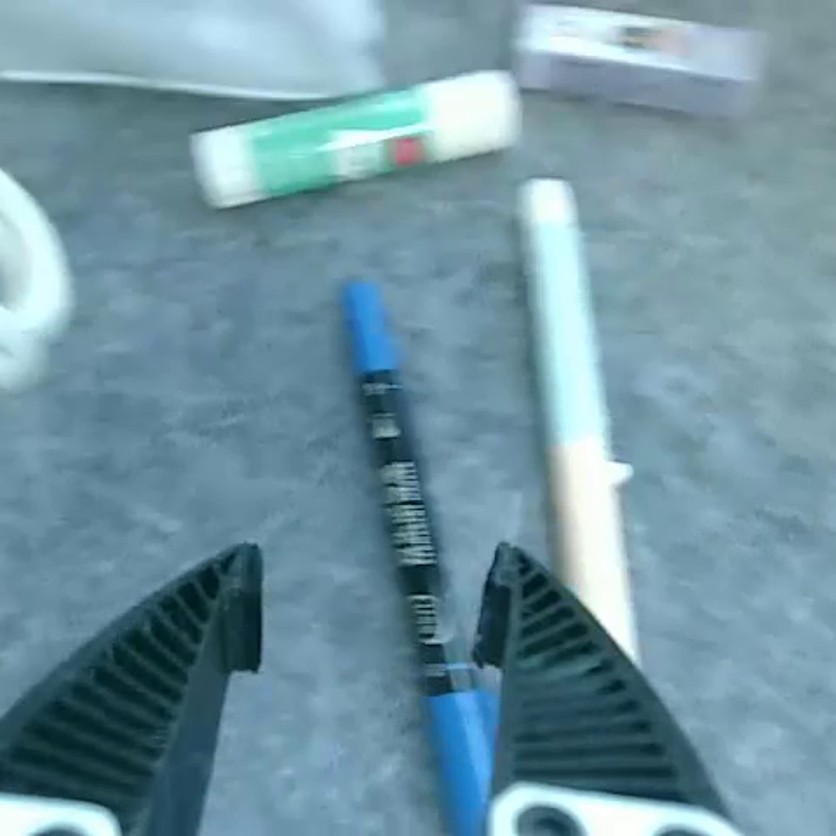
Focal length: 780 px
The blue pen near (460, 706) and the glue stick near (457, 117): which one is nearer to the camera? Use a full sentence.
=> Out of the blue pen near (460, 706) and the glue stick near (457, 117), closest to the camera is the blue pen.
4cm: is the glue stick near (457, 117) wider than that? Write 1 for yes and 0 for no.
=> 0
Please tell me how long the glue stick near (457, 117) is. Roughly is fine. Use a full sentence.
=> The physical length of the glue stick near (457, 117) comes to roughly 9cm.
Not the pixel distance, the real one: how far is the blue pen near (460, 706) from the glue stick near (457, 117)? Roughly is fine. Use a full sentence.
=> The distance from the blue pen near (460, 706) to the glue stick near (457, 117) is 14cm.
